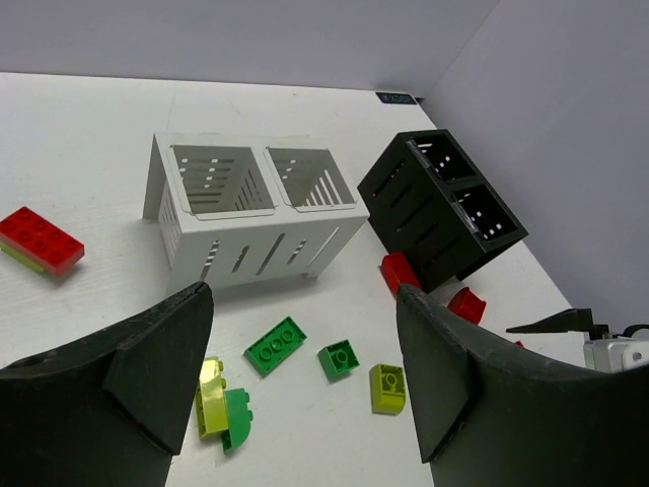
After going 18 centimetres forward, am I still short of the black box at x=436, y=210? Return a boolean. True
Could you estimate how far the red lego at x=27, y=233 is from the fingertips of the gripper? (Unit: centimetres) 31.5 centimetres
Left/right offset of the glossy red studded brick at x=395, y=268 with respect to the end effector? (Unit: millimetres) 109 millimetres to the right
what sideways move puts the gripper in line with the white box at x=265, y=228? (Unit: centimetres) 4.0 centimetres to the left
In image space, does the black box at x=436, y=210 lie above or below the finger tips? Above
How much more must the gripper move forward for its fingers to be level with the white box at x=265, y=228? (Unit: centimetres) 14.9 centimetres
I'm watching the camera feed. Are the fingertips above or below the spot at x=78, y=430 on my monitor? Above
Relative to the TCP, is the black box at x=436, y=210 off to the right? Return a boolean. True
